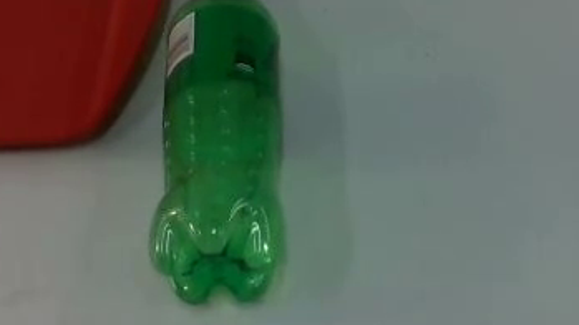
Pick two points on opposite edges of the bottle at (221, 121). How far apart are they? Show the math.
Physical size ≈ 5.8 cm
Endpoints: (162, 117), (280, 126)
Apparent size = √((280 − 162)² + (126 − 117)²) = 118 px
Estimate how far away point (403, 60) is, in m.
0.587
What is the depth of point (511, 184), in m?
0.524
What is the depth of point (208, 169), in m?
0.467
